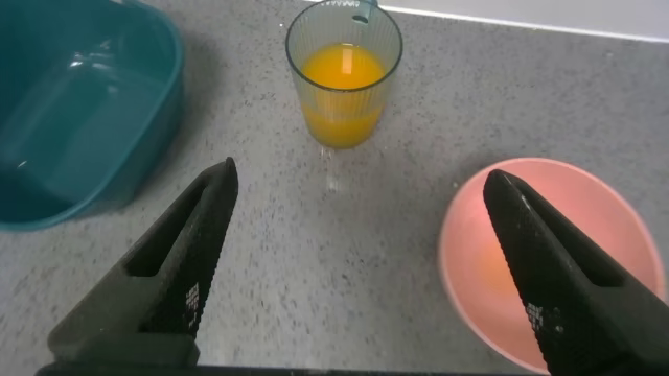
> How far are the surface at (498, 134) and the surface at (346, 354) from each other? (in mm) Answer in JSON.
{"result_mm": 256}
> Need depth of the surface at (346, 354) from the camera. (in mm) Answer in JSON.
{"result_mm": 278}
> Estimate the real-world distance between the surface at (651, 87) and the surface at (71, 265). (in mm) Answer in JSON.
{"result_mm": 608}
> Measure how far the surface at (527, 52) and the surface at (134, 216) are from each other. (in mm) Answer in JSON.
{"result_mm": 445}
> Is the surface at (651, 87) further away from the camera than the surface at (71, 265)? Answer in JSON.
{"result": true}
